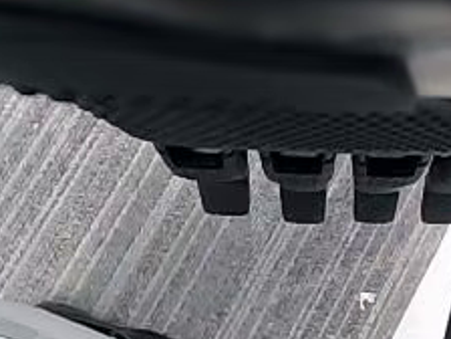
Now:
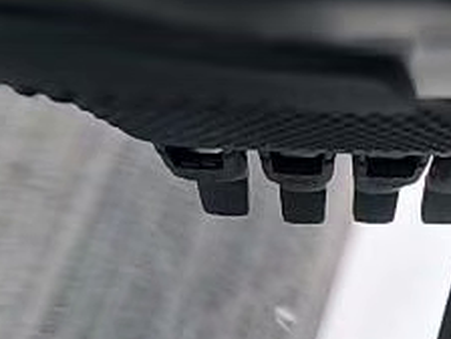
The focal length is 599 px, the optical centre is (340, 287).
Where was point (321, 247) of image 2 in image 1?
[414, 237]
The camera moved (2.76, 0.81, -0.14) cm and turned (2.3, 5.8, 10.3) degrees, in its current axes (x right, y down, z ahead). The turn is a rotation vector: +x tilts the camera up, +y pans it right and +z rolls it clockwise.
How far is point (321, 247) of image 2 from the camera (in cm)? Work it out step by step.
In image 1: (414, 237)
Lens distortion: small
Without the rotation = (414, 237) rotated by (-2.3, -5.8, -10.3) degrees = (345, 254)
Parallax in x = 345 - 321 = 24 px
Pixels from centre = 345 - 340 = 5 px
Depth = (focal length * move right - pixels from centre * move ahead) / parallax = (599 * 2.76 - 5 * (-0.14)) / 24 = (1653.24 - (-0.7)) / 24 = 1653.94 / 24 = 68.9 cm
